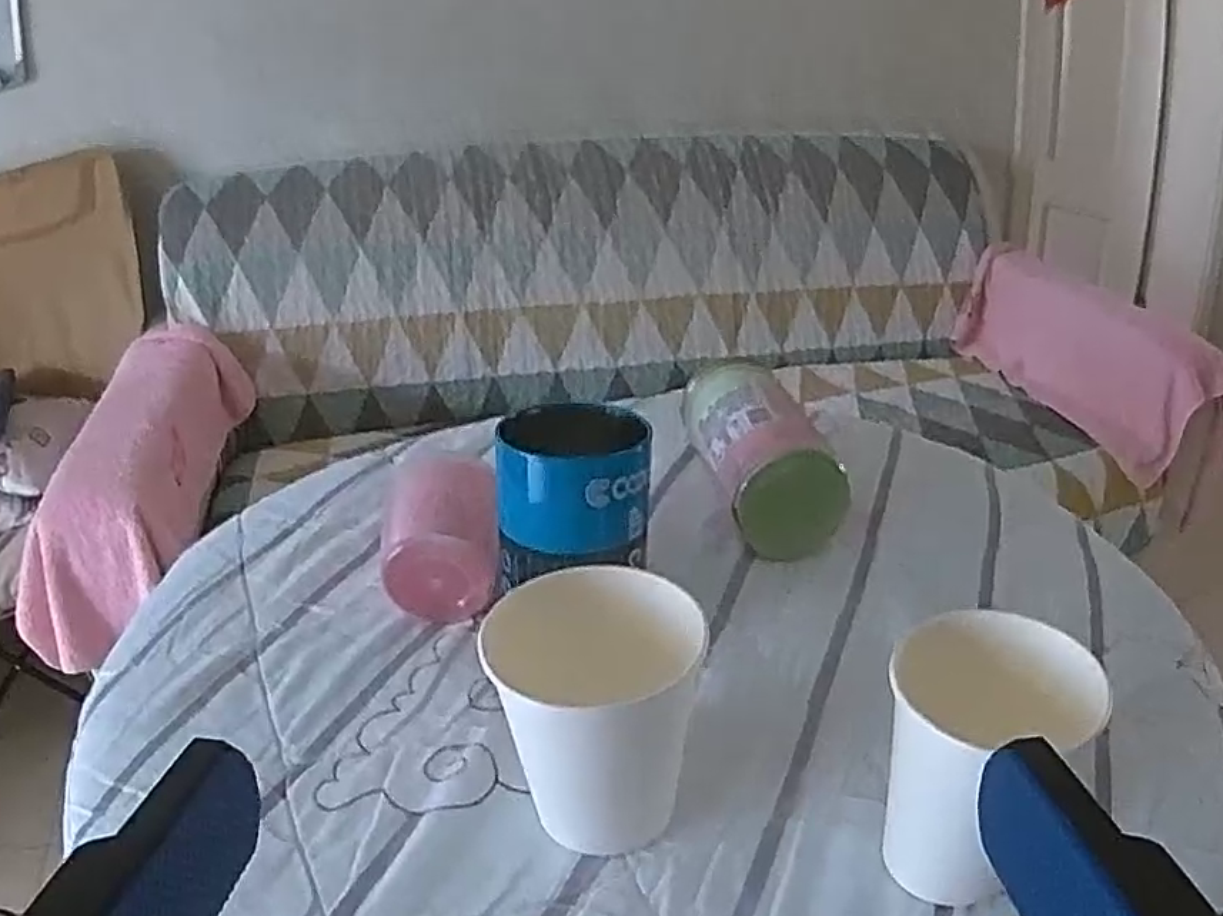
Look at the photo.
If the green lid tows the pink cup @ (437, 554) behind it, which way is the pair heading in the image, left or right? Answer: right
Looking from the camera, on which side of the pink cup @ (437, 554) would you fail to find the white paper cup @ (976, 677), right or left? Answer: left
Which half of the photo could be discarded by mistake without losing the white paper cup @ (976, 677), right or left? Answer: left
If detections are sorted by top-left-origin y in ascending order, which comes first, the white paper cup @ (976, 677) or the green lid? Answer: the green lid
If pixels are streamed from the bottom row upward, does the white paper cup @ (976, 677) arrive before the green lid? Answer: yes
